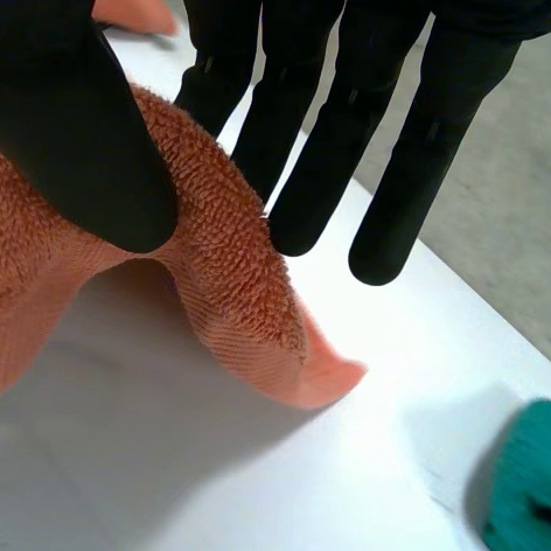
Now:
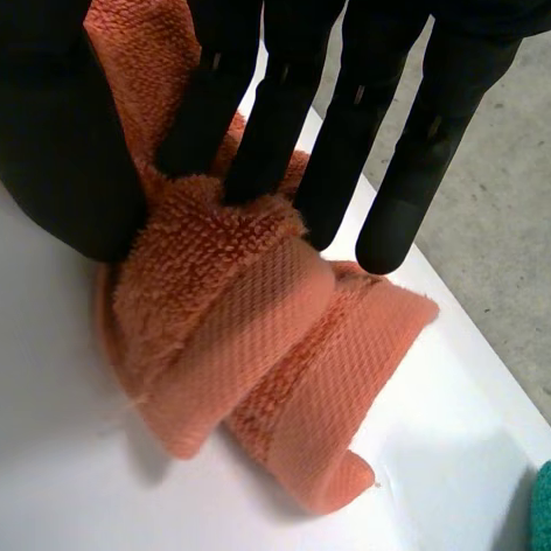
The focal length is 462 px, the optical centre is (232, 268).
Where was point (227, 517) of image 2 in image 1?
[316, 460]
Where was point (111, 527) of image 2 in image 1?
[272, 468]
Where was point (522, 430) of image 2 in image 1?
[521, 379]
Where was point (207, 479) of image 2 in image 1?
[304, 445]
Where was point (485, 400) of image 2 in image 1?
[484, 364]
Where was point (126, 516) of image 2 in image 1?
[276, 464]
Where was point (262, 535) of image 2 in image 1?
[334, 466]
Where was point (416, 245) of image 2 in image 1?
[422, 241]
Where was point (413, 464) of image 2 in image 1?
[419, 420]
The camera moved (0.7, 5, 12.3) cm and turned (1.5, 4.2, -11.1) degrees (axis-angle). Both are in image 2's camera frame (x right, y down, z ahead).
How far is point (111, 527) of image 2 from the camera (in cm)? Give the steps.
Same point in image 1: (272, 468)
Lens distortion: small
Without the rotation = (272, 468) rotated by (-1.5, -4.2, 11.1) degrees = (198, 483)
Parallax in x = 198 - 111 = 87 px
Pixels from centre = 198 - 232 = -34 px
Depth = (focal length · move right - pixels from centre · move ahead) / parallax = (462 · 0.7 - (-34) · 12.3) / 87 = (323.4 - (-418.2)) / 87 = 741.6 / 87 = 8.5 cm
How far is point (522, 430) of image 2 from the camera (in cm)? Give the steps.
Same point in image 1: (521, 379)
Lens distortion: small
Without the rotation = (521, 379) rotated by (-1.5, -4.2, 11.1) degrees = (452, 436)
Parallax in x = 452 - 522 = -70 px
Pixels from centre = 452 - 232 = 220 px
Depth = (focal length · move right - pixels from centre · move ahead) / parallax = (462 · 0.7 - 220 · 12.3) / (-70) = (323.4 - 2706) / (-70) = -2382.6 / (-70) = 34.0 cm
